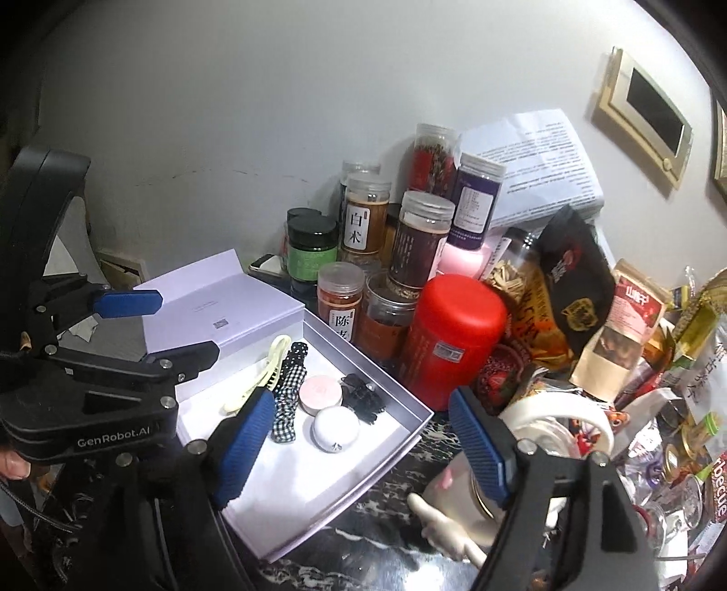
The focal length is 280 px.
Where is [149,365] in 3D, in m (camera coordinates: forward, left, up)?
(0.101, 0.097, -0.023)

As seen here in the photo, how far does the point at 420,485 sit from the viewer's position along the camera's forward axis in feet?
0.861

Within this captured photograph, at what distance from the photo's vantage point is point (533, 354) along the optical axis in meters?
0.247

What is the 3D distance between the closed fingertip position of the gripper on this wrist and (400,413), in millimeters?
203

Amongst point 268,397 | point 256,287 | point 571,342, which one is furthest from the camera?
point 256,287

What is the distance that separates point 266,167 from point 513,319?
471mm

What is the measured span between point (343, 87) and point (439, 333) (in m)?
0.399

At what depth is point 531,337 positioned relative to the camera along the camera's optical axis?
247mm

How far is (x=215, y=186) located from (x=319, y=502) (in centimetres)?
58.5

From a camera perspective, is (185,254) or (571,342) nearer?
(571,342)

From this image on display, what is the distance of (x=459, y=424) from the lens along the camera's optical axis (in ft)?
0.337

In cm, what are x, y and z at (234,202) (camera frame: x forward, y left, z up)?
(49.6, 25.7, 22.9)

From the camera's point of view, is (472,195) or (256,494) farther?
(472,195)

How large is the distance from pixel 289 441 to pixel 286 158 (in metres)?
0.443

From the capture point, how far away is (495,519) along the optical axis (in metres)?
0.133

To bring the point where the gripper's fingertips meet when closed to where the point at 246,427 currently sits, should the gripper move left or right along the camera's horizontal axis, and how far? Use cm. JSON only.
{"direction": "left", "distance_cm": 4.2}

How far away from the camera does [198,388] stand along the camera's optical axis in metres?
0.303

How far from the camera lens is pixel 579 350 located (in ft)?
0.570

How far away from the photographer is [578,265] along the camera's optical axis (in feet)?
0.677

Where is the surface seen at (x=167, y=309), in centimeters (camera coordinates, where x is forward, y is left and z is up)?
(39.4, 32.8, 0.8)

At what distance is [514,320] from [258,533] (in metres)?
0.355

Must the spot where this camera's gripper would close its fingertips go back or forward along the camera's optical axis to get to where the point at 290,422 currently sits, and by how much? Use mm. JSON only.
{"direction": "forward", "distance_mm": 144}

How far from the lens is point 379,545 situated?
8.07 inches

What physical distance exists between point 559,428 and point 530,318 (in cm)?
13.9

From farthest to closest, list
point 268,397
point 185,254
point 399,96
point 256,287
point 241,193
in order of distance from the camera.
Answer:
point 185,254, point 241,193, point 256,287, point 399,96, point 268,397

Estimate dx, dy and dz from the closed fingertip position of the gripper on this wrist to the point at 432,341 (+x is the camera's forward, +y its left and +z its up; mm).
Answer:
(147, -72, 9)

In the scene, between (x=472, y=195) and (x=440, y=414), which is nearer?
(x=472, y=195)
